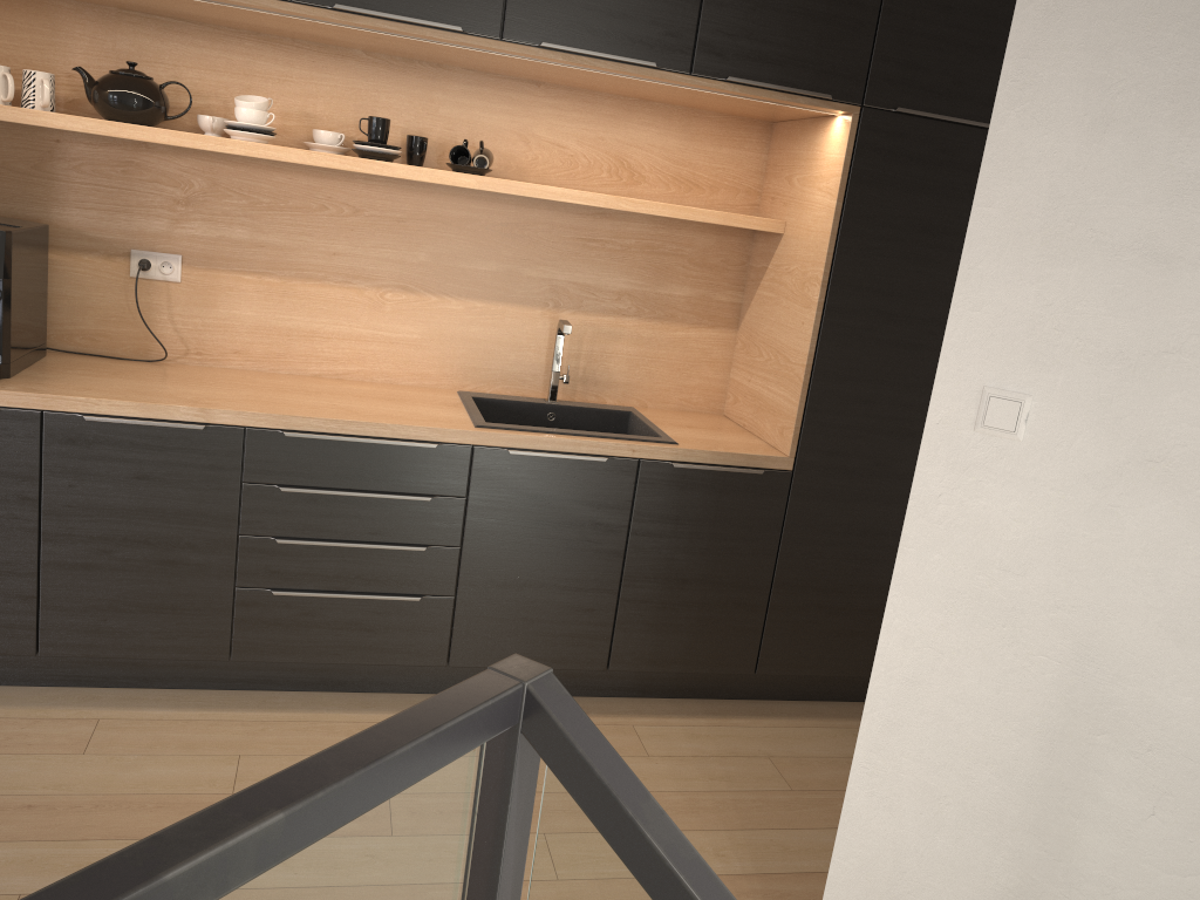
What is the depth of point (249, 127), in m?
3.00
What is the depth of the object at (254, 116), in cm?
300.9
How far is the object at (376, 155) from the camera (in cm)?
312.7
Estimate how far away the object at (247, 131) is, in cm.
301.6
